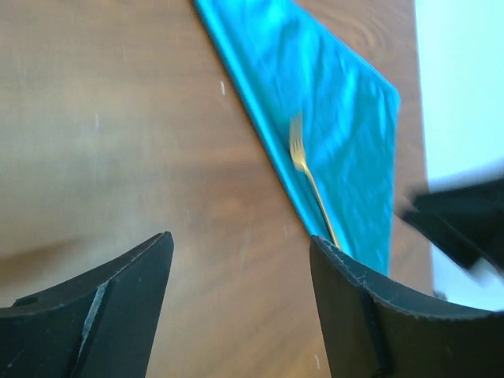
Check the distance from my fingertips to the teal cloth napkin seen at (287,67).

23.7 cm

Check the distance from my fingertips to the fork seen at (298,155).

20.2 cm

